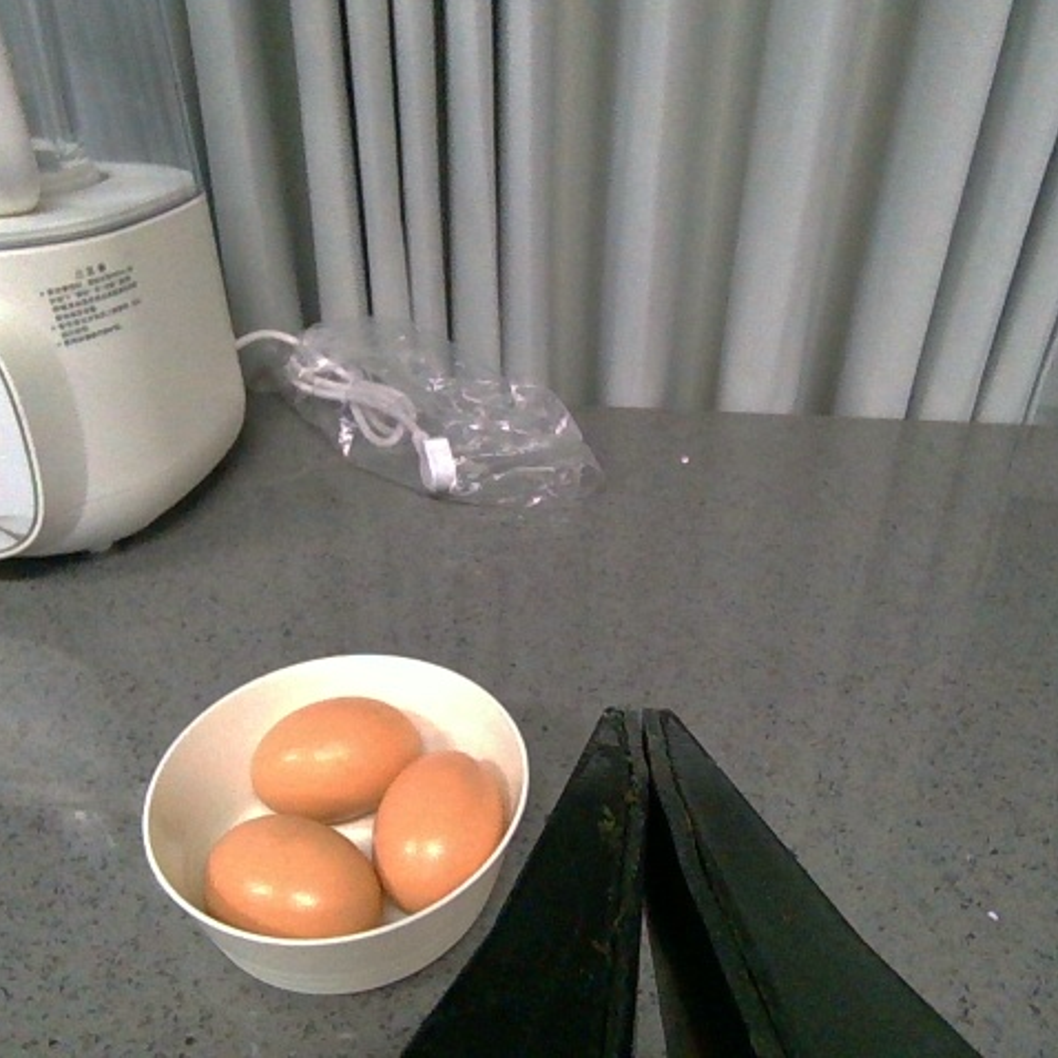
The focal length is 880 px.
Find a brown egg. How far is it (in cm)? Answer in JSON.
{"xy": [439, 826], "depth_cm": 26.7}
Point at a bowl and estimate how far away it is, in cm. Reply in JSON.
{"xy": [202, 793], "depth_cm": 29.0}
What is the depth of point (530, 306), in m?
0.639
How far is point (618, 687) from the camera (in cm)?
38.9
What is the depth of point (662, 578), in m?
0.465
